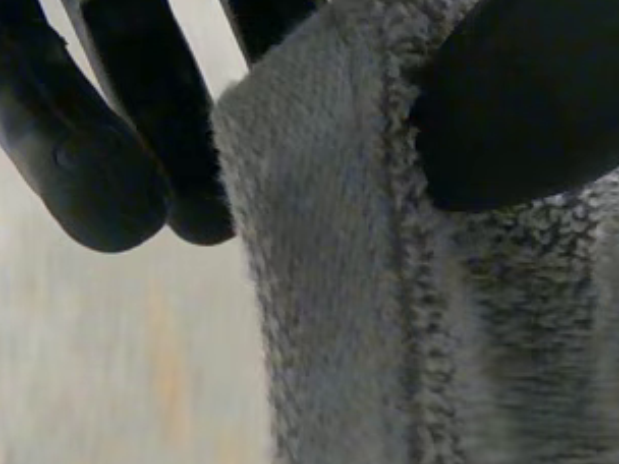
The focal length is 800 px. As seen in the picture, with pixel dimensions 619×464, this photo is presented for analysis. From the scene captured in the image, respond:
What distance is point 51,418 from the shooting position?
0.487 metres

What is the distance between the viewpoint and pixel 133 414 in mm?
484

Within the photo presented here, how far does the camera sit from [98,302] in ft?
1.639

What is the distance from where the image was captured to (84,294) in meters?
0.501

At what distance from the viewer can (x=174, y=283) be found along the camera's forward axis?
49.7 centimetres

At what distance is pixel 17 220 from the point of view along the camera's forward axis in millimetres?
516

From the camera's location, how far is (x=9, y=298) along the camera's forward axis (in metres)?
0.505

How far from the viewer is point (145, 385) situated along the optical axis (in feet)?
1.596

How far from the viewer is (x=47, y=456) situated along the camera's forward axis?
0.482 metres
